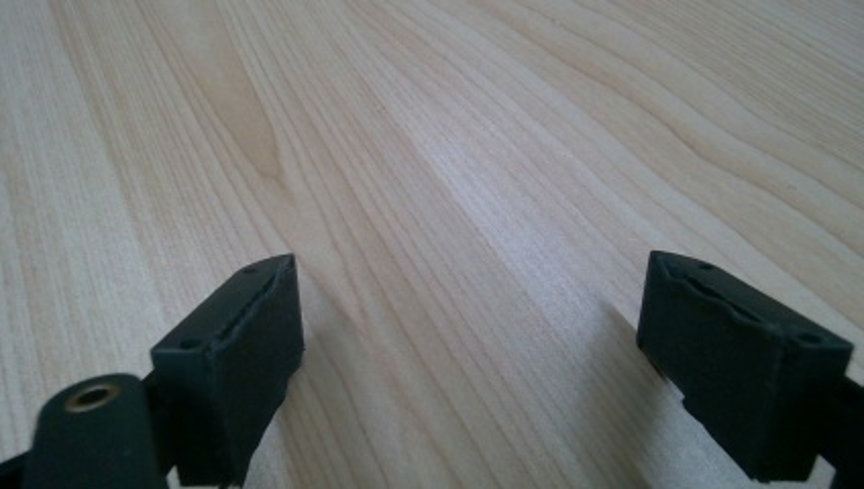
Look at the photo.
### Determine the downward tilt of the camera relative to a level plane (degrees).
~60 degrees

